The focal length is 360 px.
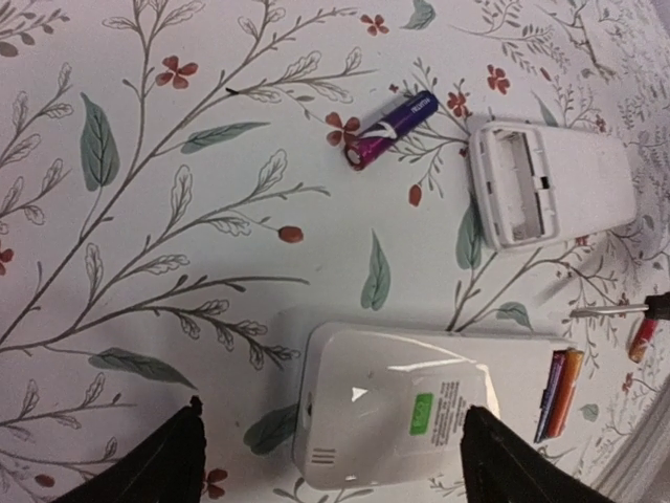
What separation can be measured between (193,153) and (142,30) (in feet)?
0.18

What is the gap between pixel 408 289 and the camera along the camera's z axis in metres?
0.13

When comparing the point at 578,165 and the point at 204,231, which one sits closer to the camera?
the point at 204,231

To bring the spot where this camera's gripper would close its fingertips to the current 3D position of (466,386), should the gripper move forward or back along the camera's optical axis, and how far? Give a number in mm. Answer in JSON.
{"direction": "forward", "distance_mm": 19}

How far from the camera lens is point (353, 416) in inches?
3.91

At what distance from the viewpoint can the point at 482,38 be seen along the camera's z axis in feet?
0.49

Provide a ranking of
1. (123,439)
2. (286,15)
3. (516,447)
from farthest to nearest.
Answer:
(286,15)
(123,439)
(516,447)

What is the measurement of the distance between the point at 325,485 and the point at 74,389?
0.282 feet

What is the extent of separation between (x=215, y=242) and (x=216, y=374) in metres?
0.04

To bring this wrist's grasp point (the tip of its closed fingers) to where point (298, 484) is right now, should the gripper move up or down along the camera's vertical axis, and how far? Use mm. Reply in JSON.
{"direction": "down", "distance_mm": 34}

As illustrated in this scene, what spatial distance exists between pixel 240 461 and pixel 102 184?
0.332 feet

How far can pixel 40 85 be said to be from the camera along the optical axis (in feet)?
0.29

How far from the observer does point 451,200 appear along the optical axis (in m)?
0.14

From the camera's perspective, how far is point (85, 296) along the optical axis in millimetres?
92

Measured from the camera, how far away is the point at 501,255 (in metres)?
0.14

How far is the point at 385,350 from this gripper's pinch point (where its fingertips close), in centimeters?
2.8

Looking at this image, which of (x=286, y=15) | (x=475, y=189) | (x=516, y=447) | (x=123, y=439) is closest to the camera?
(x=516, y=447)

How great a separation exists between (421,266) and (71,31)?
160 mm

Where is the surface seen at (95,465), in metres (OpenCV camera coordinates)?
(-0.080, 0.074, 0.087)

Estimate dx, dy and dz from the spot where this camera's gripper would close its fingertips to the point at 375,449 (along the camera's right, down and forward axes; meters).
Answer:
(0.013, 0.012, 0.007)

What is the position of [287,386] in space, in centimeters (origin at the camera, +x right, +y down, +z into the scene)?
(-1.5, 4.5, 11.1)

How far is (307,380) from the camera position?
106mm

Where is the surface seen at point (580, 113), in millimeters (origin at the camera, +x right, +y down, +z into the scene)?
(155, -83, 175)

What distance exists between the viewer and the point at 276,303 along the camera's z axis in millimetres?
112

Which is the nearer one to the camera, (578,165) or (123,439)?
(123,439)

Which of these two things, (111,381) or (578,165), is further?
(578,165)

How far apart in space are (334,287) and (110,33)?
0.12 m
